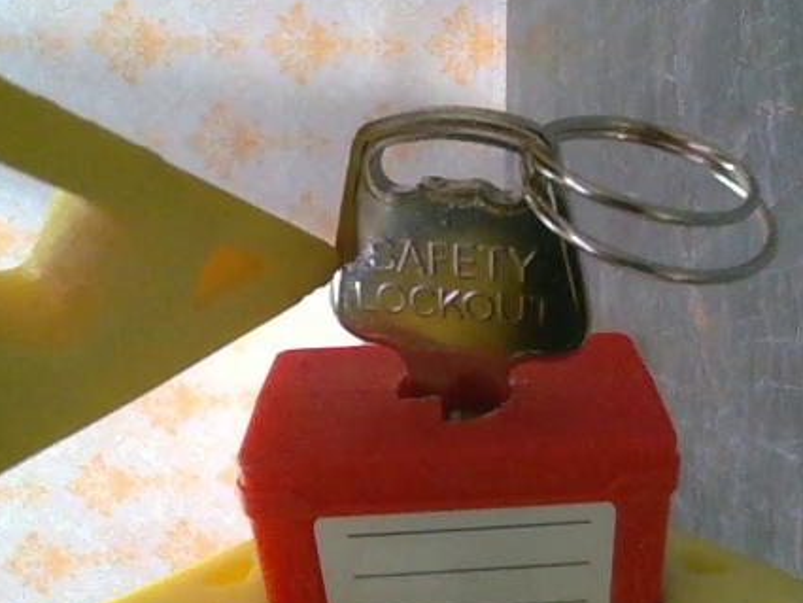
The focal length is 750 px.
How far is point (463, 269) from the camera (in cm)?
6.8
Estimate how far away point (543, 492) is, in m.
0.06
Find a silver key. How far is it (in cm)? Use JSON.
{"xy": [458, 278], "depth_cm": 6.8}
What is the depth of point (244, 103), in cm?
56.4
